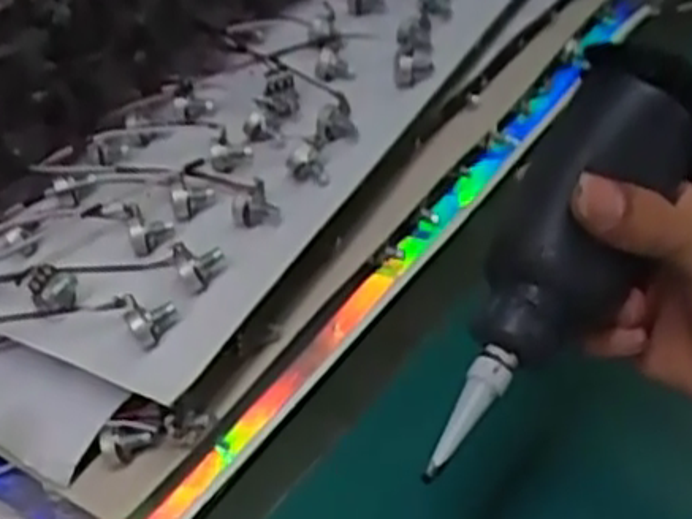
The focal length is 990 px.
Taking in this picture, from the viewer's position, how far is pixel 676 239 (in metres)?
0.313

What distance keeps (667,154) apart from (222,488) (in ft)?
0.741

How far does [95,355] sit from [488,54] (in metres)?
0.279

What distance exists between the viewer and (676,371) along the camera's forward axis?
1.155 ft

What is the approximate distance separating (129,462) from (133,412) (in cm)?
2.4

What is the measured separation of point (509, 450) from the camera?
42.0 cm

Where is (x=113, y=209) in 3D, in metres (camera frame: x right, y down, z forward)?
(-0.103, -0.022, 0.441)

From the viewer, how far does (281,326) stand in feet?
1.469

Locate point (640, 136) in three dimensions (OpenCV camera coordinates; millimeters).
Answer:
(102, -42, 339)

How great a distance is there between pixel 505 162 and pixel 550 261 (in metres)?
0.251

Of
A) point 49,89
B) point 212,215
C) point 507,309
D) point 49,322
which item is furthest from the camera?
point 49,89

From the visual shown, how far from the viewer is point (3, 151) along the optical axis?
0.487 meters

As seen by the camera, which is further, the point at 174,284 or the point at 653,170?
the point at 174,284

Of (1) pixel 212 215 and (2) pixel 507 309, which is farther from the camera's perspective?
(1) pixel 212 215

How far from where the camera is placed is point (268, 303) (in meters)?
0.437

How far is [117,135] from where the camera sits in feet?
1.558

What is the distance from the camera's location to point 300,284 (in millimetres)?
452

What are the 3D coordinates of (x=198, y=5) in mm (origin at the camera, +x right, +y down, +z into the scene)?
(-85, -147, 574)

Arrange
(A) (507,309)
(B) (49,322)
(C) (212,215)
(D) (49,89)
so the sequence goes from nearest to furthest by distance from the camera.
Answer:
1. (A) (507,309)
2. (B) (49,322)
3. (C) (212,215)
4. (D) (49,89)

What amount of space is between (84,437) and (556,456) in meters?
0.199

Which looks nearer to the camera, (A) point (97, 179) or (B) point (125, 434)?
(B) point (125, 434)

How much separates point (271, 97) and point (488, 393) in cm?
23.0

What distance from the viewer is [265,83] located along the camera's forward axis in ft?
1.612
